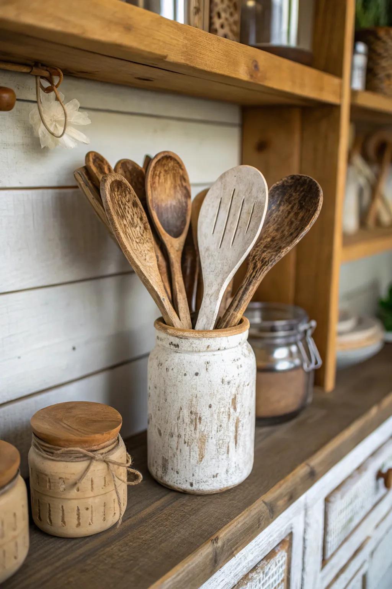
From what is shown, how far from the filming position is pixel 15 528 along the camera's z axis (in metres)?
0.54

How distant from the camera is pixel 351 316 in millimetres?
1423

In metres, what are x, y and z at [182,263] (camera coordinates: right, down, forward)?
(-0.02, -0.05, 0.82)

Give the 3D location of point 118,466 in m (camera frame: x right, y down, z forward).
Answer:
(-0.09, 0.20, 0.64)

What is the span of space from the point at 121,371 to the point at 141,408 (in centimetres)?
9

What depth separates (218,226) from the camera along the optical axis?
0.75 meters

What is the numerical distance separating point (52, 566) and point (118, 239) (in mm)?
366

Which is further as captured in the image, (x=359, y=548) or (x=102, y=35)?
(x=359, y=548)

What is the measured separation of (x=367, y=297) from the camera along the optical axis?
1847 mm

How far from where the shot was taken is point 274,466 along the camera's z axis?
819 millimetres

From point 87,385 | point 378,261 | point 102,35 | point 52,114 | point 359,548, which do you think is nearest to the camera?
point 102,35

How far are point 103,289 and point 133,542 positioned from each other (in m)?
0.37

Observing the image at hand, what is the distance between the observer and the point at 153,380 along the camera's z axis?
73cm

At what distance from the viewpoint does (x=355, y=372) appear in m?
1.27

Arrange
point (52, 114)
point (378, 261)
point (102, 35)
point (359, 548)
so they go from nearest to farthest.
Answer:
point (102, 35) → point (52, 114) → point (359, 548) → point (378, 261)

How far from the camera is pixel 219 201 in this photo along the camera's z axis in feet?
2.46

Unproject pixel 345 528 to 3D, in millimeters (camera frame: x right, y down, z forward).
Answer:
(268, 421, 995)

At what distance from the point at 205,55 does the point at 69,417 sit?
0.45 meters

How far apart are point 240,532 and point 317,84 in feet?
2.27

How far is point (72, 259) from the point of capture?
804mm

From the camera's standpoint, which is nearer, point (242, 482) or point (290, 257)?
point (242, 482)

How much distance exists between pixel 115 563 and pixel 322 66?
0.88 metres
